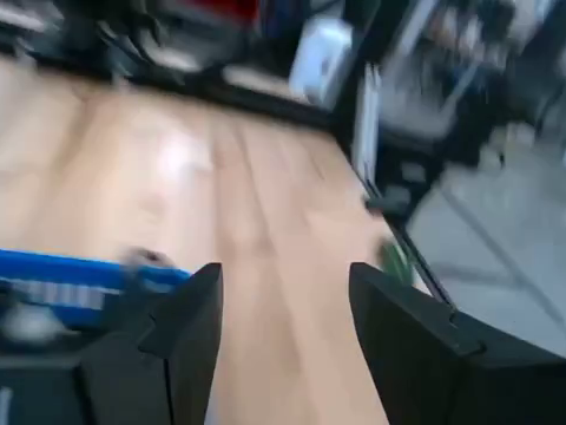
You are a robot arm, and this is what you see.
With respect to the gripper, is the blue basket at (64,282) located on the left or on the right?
left

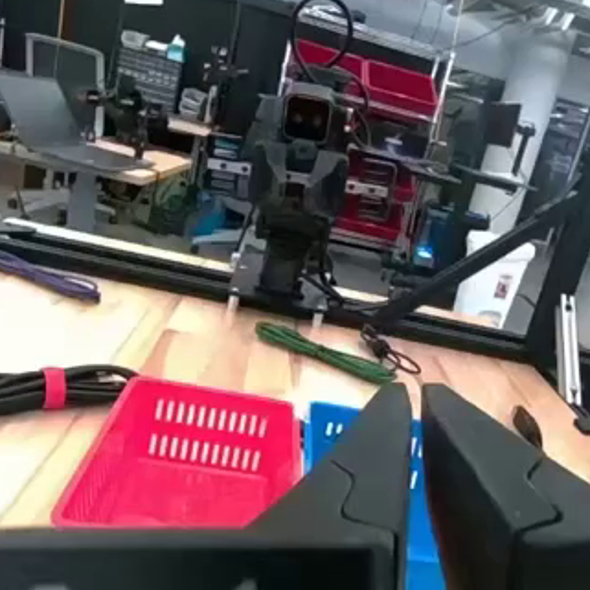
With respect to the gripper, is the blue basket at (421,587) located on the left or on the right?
right

